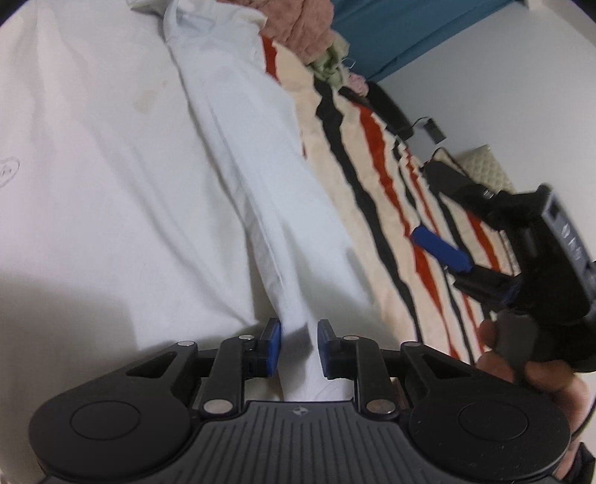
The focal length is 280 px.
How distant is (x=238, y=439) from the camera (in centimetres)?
4.9

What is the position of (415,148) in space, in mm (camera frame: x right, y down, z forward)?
(748, -744, 1624)

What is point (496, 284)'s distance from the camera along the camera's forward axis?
180 millimetres

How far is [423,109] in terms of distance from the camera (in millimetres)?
1581

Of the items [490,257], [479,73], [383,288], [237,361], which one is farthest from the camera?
[479,73]

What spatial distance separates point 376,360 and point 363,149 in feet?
2.05

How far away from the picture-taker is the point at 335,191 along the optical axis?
1.283 feet

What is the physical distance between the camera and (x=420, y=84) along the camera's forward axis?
5.202ft

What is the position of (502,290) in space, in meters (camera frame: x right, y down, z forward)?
(0.155, 0.023, 0.173)

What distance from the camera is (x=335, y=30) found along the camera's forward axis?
4.317 feet

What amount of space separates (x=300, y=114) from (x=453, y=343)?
1.835 feet

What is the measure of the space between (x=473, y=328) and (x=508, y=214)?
2.575 ft

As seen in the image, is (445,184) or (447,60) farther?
(447,60)

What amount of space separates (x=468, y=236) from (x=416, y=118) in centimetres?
101.8

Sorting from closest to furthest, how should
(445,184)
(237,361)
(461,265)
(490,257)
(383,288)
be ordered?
(237,361)
(445,184)
(461,265)
(383,288)
(490,257)

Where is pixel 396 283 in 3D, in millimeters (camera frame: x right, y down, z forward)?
(144, 35, 410)

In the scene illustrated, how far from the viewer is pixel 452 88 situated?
142.7cm

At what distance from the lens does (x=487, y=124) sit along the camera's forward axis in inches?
50.84

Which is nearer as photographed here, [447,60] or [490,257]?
[490,257]

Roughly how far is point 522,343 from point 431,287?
1.474ft

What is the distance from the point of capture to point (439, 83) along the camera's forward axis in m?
1.49

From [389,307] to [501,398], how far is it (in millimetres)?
295
